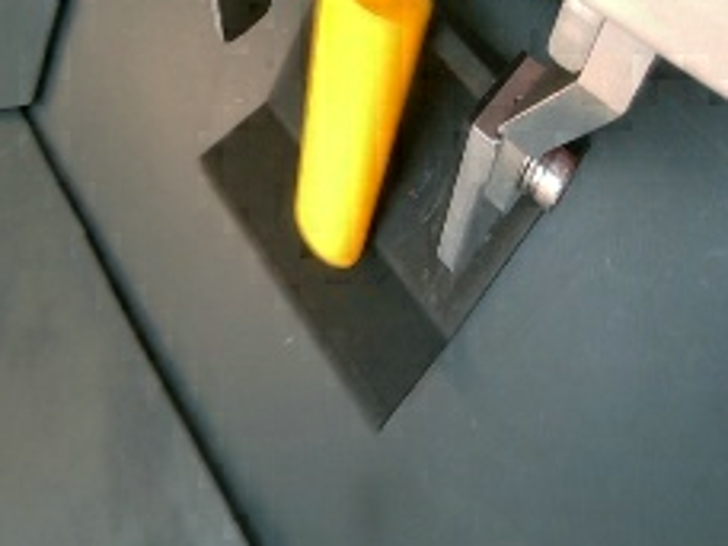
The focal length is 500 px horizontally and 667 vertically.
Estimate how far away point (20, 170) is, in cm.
35.5
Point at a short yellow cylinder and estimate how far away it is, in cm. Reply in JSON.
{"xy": [371, 11], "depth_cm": 12.9}
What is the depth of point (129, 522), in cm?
27.5
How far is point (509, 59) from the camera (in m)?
0.19
